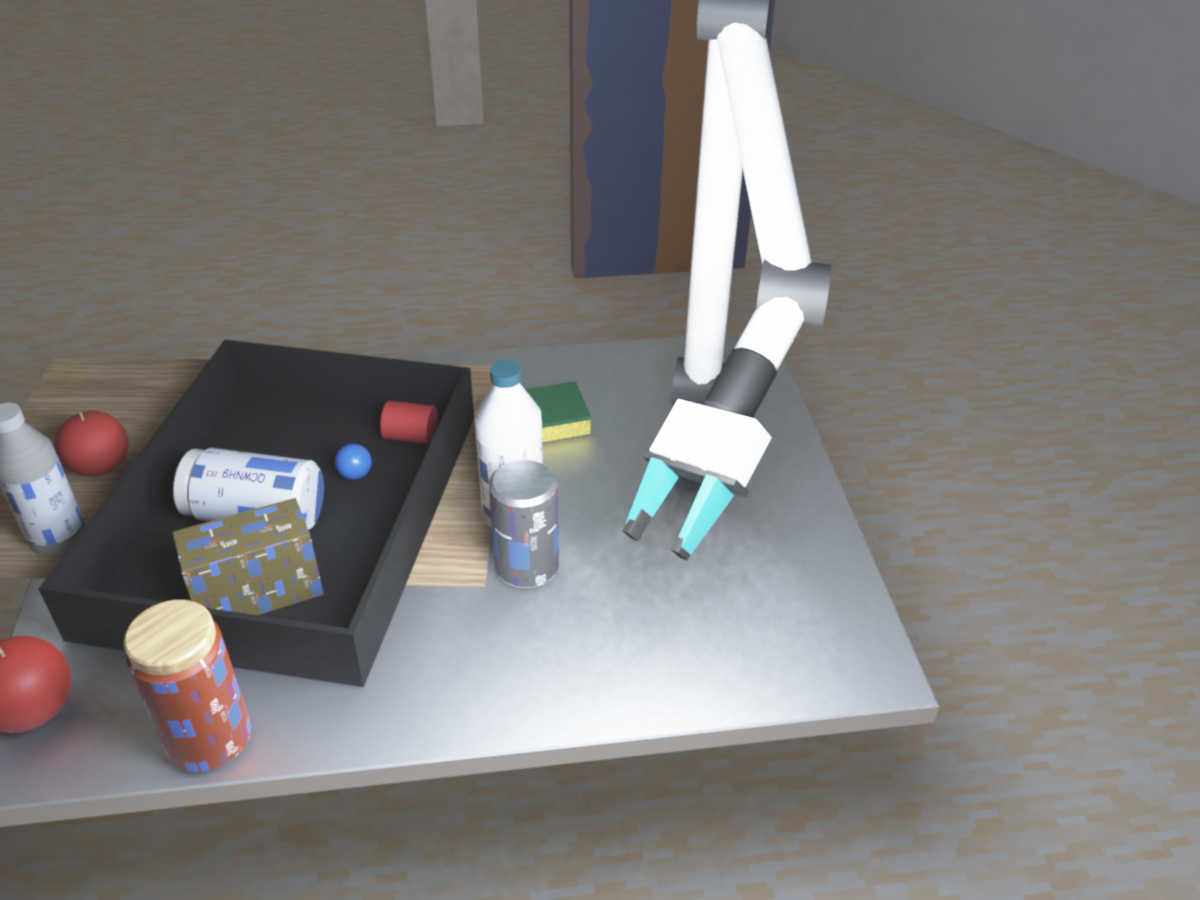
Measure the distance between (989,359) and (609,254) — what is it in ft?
3.039

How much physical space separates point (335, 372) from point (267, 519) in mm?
289

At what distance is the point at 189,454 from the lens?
1140 millimetres

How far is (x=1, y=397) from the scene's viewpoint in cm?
234.3

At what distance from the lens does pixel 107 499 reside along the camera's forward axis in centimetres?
109.1

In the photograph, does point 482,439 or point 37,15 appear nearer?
point 482,439

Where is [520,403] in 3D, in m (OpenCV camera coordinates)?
(-0.078, -0.046, 1.076)

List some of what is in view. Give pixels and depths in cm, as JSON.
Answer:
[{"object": "can", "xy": [525, 523], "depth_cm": 104.5}, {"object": "cylinder", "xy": [409, 422], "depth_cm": 124.2}]

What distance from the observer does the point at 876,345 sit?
2527 millimetres

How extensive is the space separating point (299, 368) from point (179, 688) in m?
0.519

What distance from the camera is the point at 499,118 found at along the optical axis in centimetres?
342.3

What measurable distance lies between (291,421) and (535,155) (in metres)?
2.115

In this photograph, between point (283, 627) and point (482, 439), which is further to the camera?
point (482, 439)

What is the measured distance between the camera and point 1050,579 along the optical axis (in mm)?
1984

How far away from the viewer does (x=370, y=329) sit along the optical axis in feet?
8.369

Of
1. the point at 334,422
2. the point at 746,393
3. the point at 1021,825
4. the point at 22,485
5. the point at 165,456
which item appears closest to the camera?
the point at 746,393

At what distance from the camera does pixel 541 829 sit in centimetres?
160.0

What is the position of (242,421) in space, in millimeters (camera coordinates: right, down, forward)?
(-423, -34, 1297)
